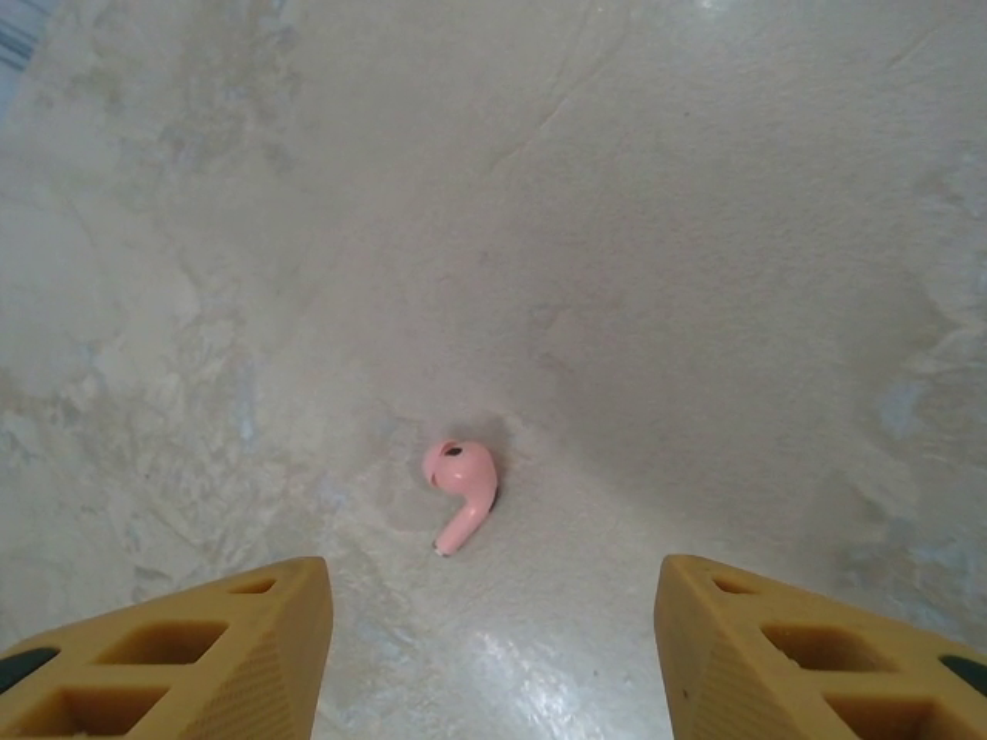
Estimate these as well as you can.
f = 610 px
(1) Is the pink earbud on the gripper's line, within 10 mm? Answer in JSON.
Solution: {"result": false}
